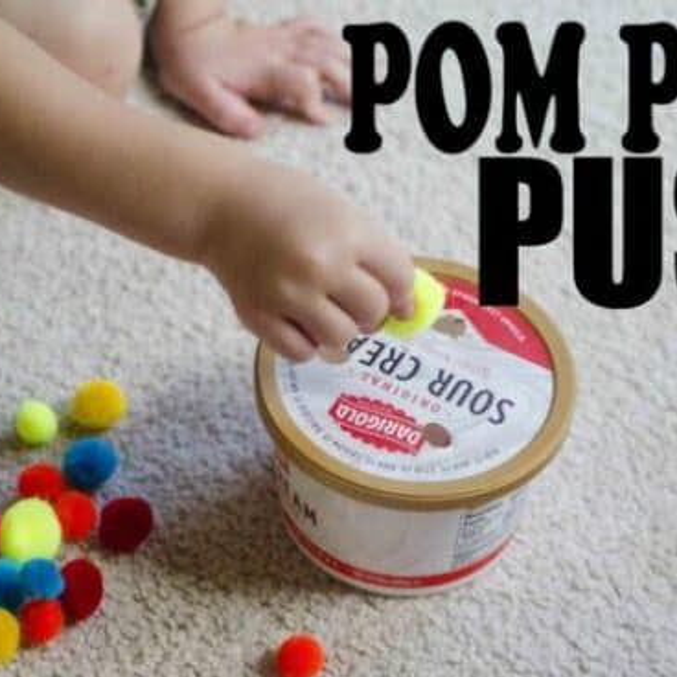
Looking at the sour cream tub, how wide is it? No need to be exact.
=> Approx. 12 cm.
